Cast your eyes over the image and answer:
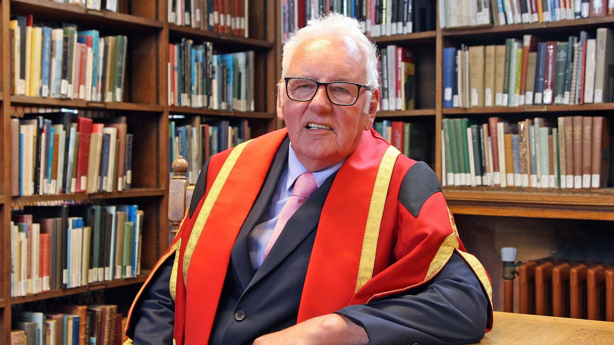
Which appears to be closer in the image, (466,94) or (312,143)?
(312,143)

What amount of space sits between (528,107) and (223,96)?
1.65 metres

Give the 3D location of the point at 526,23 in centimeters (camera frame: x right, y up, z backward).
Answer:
(103, 70, -272)

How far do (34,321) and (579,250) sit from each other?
2.57 meters

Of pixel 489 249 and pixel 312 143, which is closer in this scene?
pixel 312 143

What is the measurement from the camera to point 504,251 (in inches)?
100.0

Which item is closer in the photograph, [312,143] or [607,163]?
[312,143]

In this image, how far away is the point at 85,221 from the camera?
272cm

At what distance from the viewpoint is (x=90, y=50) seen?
2.69 metres

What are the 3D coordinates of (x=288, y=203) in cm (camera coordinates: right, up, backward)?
(-5, -8, -154)

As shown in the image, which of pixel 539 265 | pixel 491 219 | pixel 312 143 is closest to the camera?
pixel 312 143

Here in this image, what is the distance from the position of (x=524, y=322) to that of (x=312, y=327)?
0.55 metres

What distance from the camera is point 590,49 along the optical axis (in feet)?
8.45

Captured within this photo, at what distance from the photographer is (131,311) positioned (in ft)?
4.95

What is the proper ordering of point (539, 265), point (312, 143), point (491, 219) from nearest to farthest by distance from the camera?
point (312, 143)
point (539, 265)
point (491, 219)

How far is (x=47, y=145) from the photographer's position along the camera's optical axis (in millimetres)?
2523

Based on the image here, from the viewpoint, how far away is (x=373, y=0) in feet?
10.3

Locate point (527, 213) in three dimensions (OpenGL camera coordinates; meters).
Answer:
(0.98, -0.18, -2.57)

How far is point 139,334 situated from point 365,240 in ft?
2.01

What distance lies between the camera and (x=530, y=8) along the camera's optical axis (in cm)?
270

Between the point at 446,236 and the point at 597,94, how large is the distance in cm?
165

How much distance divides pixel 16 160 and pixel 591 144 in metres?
2.48

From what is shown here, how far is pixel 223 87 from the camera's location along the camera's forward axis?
3340mm
